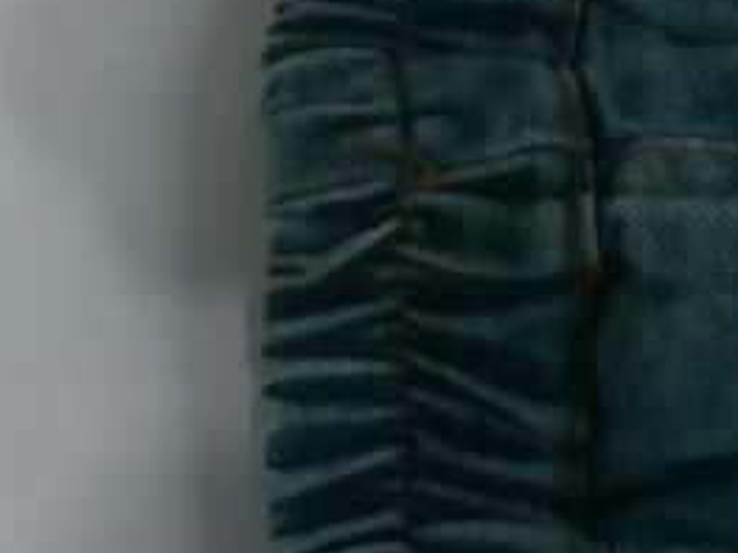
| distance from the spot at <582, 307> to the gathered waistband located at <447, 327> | 2.0 centimetres |
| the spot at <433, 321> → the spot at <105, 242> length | 5.3 centimetres |
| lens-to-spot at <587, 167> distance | 26.4 centimetres |
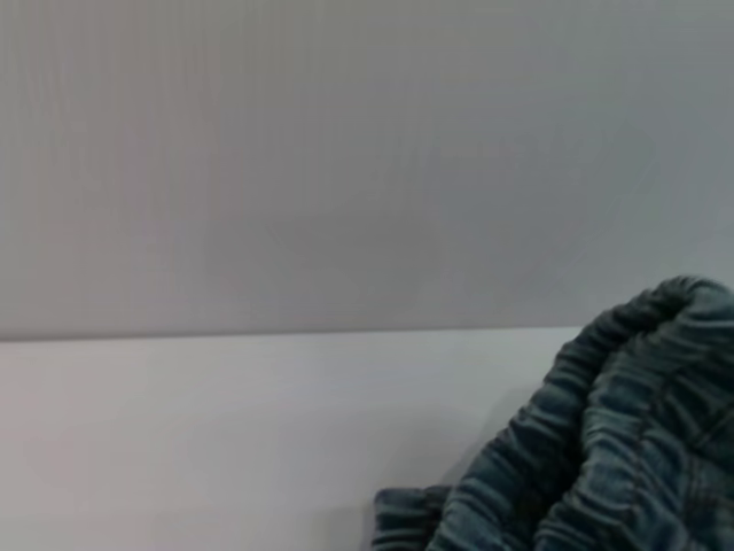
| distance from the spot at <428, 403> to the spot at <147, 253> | 14.5 centimetres |
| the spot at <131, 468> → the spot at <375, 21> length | 19.7 centimetres |
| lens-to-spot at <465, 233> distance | 33.5 centimetres |
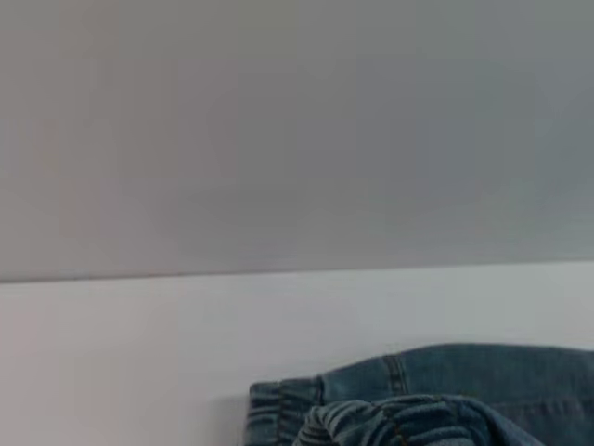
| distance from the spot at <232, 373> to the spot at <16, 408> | 12.9 centimetres |
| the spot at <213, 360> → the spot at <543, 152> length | 26.9 centimetres |
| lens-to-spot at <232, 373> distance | 37.0 centimetres |
